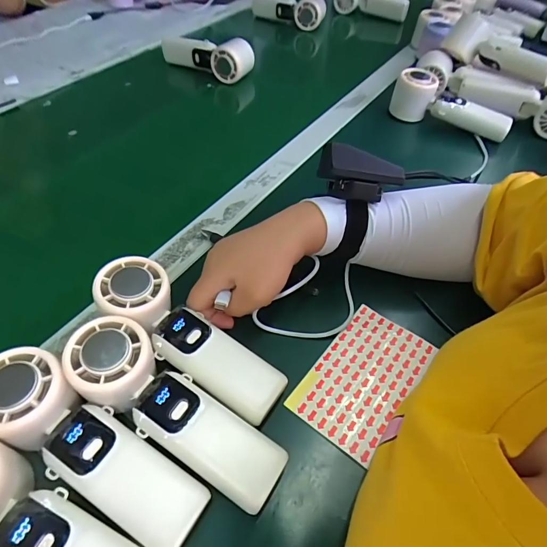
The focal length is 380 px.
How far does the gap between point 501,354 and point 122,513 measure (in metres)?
0.243

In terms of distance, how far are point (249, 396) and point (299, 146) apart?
13.96 inches

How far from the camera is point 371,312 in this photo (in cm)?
34.8

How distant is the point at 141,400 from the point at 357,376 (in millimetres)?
164

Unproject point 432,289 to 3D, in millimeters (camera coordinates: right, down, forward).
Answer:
(154, 15, 369)

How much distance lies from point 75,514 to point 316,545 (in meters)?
0.145

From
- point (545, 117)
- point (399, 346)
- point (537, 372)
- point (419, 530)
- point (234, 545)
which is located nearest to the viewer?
point (419, 530)

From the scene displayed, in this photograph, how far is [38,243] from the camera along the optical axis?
1039mm

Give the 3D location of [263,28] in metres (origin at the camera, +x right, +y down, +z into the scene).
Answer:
(-0.025, -0.616, 0.961)

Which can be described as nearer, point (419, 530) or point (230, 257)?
point (419, 530)

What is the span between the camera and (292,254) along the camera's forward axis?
0.307 m

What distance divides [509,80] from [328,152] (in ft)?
1.359

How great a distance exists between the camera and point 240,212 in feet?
1.411

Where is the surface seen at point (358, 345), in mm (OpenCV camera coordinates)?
(72, 61, 326)

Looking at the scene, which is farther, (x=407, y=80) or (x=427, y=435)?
(x=407, y=80)

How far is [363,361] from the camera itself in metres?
0.317

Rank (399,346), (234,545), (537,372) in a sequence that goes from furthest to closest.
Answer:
1. (399,346)
2. (234,545)
3. (537,372)

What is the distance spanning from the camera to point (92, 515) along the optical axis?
22.6 centimetres

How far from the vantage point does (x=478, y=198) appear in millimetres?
336

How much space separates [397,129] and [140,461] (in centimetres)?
54.4

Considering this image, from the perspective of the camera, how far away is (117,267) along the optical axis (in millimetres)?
302

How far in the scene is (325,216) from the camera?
1.020 ft

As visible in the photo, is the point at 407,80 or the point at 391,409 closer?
the point at 391,409
